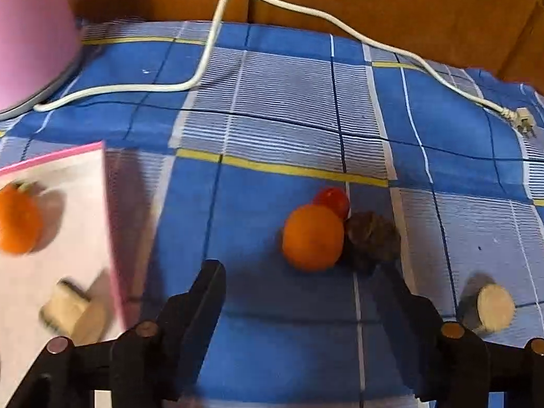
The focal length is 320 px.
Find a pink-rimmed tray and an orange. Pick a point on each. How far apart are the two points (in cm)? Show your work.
Pink-rimmed tray: at (106, 220), depth ≈ 15.2 cm
Orange: at (313, 244), depth ≈ 17.2 cm
Difference in the image plane ≈ 11.4 cm
Depth difference = 17.2 - 15.2 = 2.0 cm
Total distance = √(difference in the image plane² + depth difference²) = √(11.4² + 2.0²) = 11.6 cm
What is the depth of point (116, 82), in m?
0.258
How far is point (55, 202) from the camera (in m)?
0.178
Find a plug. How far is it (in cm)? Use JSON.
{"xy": [523, 121], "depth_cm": 32.9}
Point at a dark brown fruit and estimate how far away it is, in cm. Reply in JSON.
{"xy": [371, 236], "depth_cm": 19.4}
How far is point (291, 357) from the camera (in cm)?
16.0
